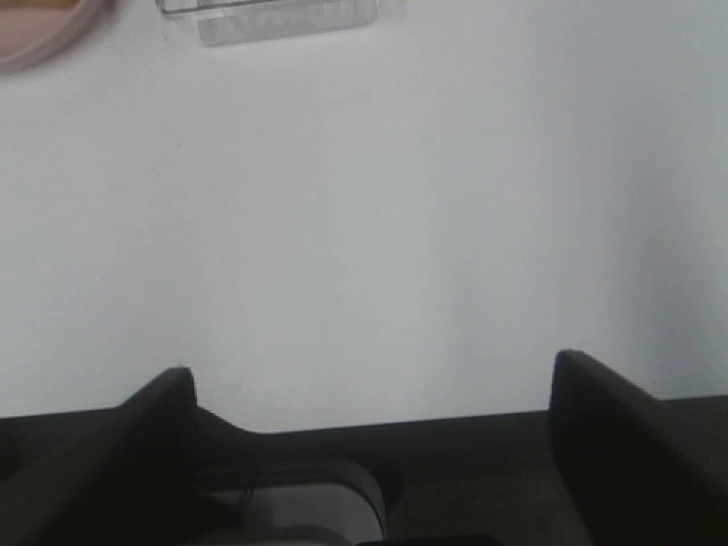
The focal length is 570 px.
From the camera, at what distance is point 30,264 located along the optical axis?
384mm

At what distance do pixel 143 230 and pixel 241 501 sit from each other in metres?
0.185

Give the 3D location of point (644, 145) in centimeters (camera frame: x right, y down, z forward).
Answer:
(17.5, -6.7, 35.9)

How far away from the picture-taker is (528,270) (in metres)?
0.356

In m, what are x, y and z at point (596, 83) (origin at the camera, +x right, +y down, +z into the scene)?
(0.148, -0.108, 0.366)

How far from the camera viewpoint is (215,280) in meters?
0.372

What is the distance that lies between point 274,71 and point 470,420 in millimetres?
260

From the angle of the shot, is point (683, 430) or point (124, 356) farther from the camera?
point (124, 356)

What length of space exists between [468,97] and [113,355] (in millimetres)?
285

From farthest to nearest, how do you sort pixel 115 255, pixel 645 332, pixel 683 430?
pixel 115 255, pixel 645 332, pixel 683 430

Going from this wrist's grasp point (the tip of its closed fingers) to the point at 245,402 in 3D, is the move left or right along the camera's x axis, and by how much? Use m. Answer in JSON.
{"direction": "left", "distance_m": 0.076}

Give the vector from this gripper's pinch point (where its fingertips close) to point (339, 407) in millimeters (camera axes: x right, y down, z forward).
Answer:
(-16, 66, 236)

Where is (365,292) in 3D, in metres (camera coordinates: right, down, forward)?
(0.001, 0.026, 0.363)

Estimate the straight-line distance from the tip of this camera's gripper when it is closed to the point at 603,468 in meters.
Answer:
0.047

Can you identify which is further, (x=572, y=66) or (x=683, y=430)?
(x=572, y=66)

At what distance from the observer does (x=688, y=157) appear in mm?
356

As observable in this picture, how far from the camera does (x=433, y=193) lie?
367 mm

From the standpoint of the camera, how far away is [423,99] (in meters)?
0.374

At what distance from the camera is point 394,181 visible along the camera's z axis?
0.370 metres

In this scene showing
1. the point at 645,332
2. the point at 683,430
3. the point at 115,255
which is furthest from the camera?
the point at 115,255

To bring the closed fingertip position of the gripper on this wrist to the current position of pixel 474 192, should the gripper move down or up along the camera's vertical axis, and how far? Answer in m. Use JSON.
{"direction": "up", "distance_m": 0.069}

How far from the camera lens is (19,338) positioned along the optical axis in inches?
14.90

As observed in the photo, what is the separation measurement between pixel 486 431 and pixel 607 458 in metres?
0.267

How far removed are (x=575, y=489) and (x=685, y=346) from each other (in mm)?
279

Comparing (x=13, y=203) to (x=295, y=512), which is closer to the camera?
(x=295, y=512)

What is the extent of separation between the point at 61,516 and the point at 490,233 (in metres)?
0.317

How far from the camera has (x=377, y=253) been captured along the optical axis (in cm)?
36.6
